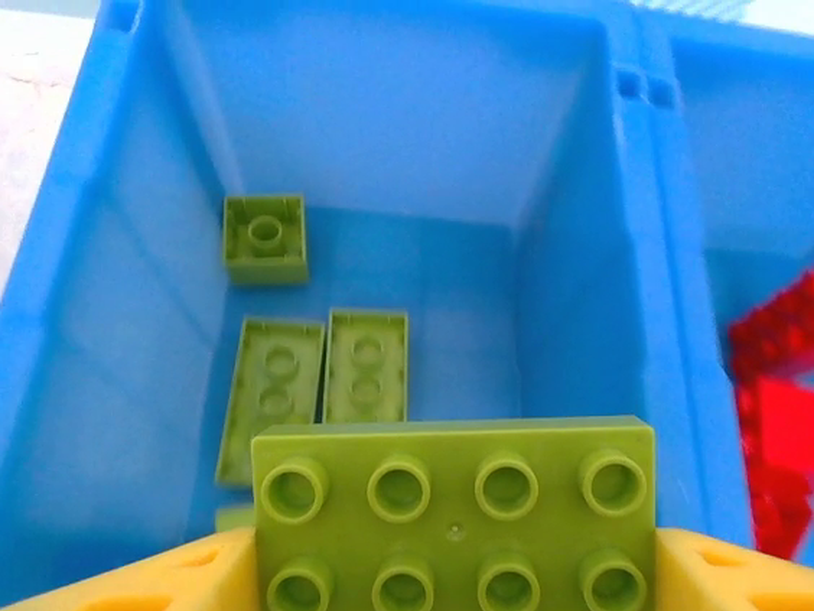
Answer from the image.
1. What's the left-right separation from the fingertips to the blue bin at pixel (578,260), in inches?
1.5 inches to the right
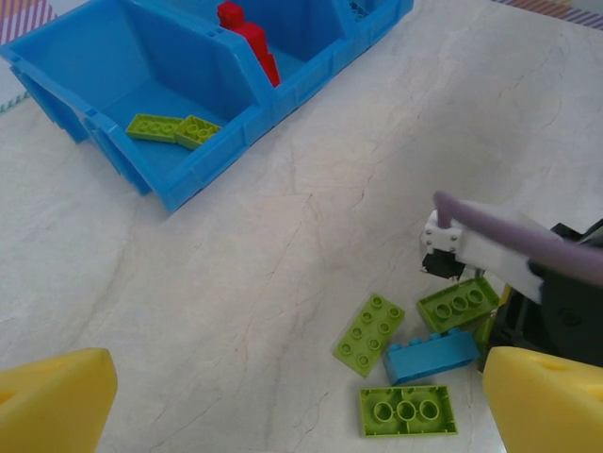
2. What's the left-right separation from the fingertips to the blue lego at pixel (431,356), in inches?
3.9 inches to the right
